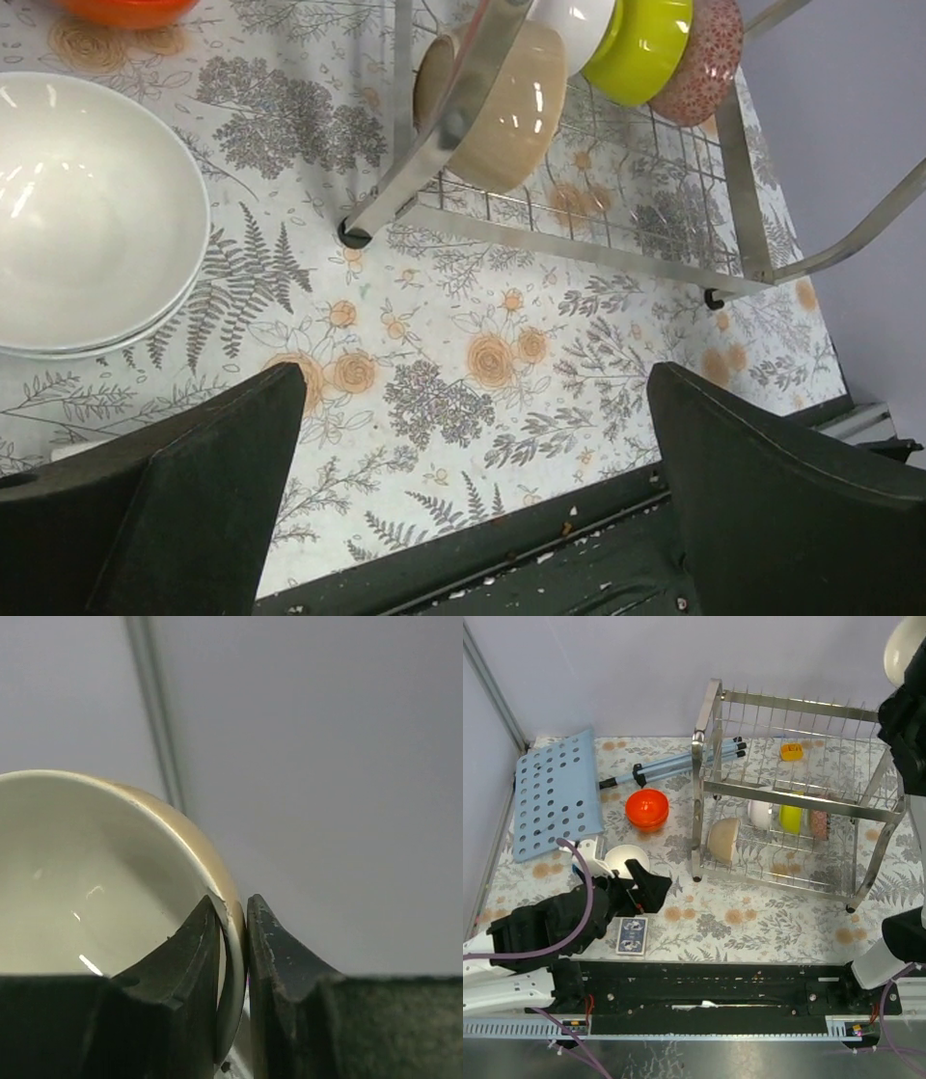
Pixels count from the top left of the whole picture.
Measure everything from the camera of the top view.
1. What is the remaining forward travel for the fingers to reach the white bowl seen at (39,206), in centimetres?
12.6 cm
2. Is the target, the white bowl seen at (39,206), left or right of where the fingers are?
left
